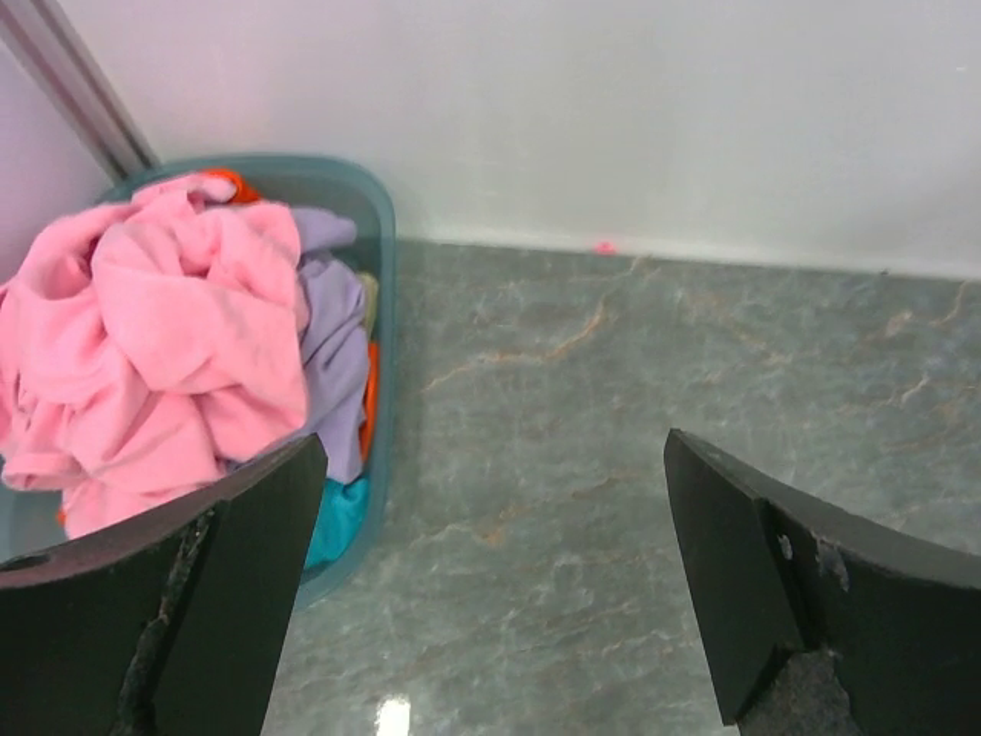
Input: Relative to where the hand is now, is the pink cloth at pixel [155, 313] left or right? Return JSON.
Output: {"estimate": "left"}
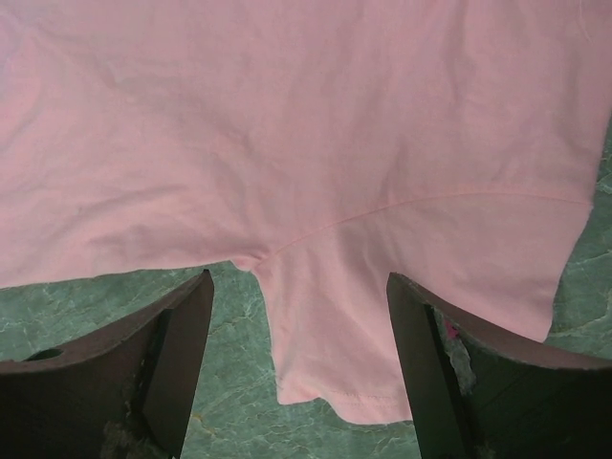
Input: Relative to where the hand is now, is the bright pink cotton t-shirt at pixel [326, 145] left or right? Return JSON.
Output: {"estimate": "right"}
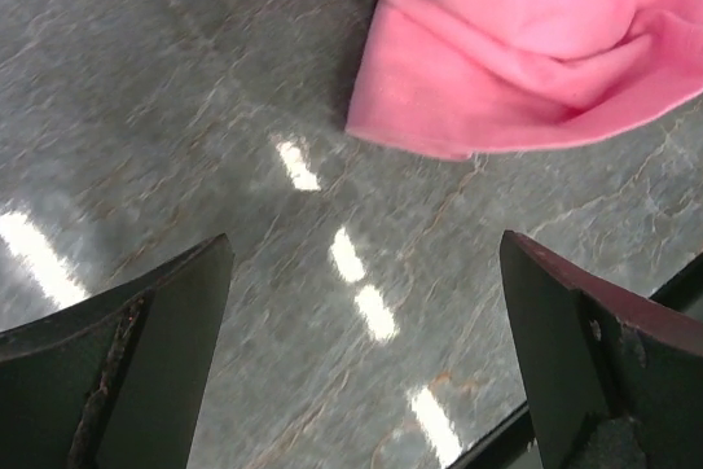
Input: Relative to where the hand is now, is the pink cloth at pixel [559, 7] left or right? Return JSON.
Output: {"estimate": "right"}
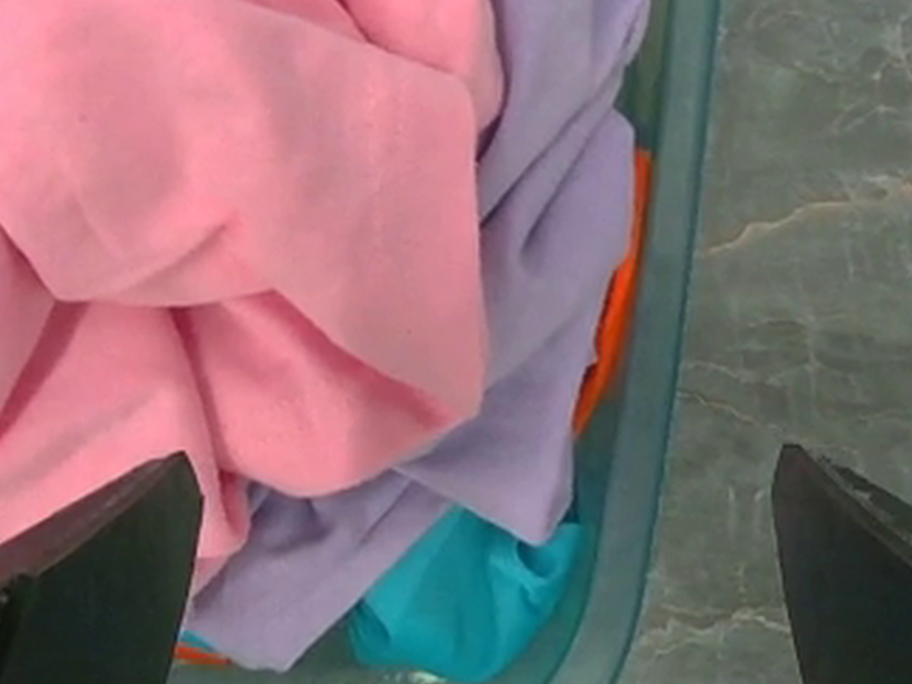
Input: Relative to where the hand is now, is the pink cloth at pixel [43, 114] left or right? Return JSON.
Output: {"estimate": "left"}
